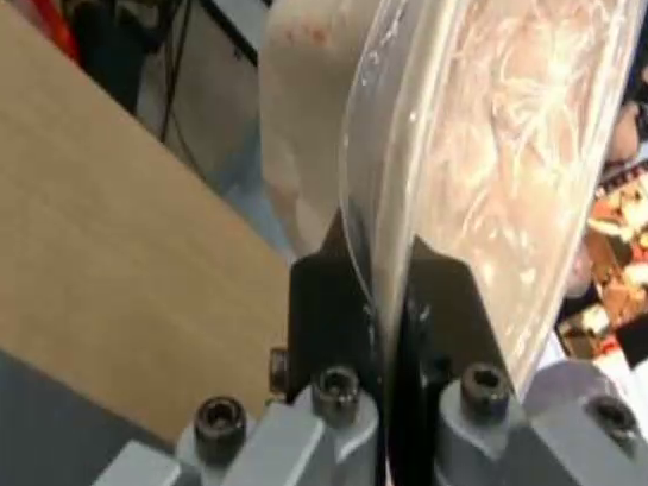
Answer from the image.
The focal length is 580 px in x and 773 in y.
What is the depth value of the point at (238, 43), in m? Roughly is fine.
2.98 m

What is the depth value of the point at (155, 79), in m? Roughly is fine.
2.16 m

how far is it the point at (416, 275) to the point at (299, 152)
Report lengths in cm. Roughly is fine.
5 cm

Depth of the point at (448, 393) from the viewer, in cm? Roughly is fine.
10 cm

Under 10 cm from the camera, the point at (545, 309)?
no

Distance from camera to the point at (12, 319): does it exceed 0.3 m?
yes

